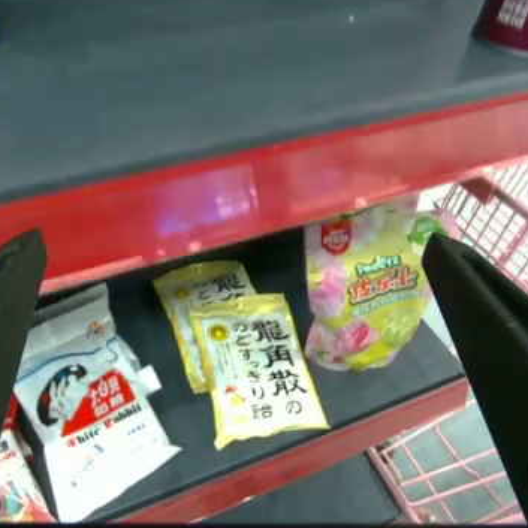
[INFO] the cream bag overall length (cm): 18.4
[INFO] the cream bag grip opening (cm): 12.0
